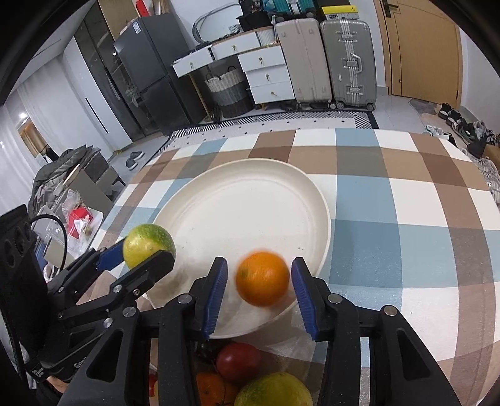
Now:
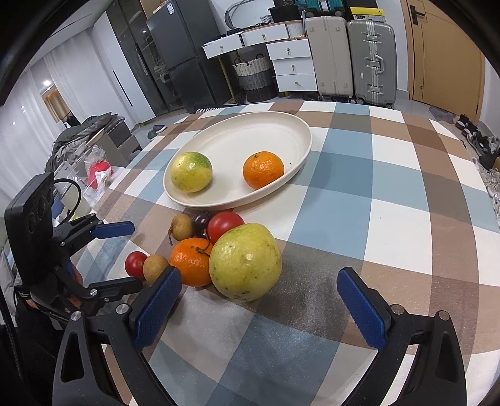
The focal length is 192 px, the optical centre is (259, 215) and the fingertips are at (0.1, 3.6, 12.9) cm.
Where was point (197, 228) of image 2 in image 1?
[201, 359]
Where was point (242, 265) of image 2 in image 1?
out of view
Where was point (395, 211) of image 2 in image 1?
[426, 298]
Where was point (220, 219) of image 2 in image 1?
[231, 356]
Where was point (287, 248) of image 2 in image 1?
[312, 370]
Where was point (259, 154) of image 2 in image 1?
[253, 259]
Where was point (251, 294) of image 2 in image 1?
out of view
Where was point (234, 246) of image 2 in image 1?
out of view
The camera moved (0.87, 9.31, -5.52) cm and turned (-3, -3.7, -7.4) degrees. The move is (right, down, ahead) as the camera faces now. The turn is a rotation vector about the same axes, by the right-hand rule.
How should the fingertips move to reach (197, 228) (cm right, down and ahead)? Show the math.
Match in image 1: (201, 359)
Lens distortion: too large to triangulate
Depth ≈ 18.6 cm
Right of the camera ≈ -6.3 cm
Down from the camera ≈ 1.2 cm
Offset = (right, down, depth) − fingertips = (-6.3, 1.2, 18.6) − (0.1, 3.6, 12.9) = (-6.4, -2.4, 5.7) cm
Between the fingers? no
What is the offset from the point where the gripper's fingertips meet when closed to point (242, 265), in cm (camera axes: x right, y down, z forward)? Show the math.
Match in image 1: out of view, so can't triangulate
Depth ≈ 11.7 cm
Right of the camera = (x − centre x) × depth ÷ focal length = (242 − 259) × 11.7 ÷ 192 = -1.0 cm
Down from the camera = (y − centre y) × depth ÷ focal length = (265 − 215) × 11.7 ÷ 192 = 3.0 cm
Offset = (right, down, depth) − fingertips = (-1.0, 3.0, 11.7) − (0.1, 3.6, 12.9) = (-1.1, -0.6, -1.2) cm
Between the fingers? yes
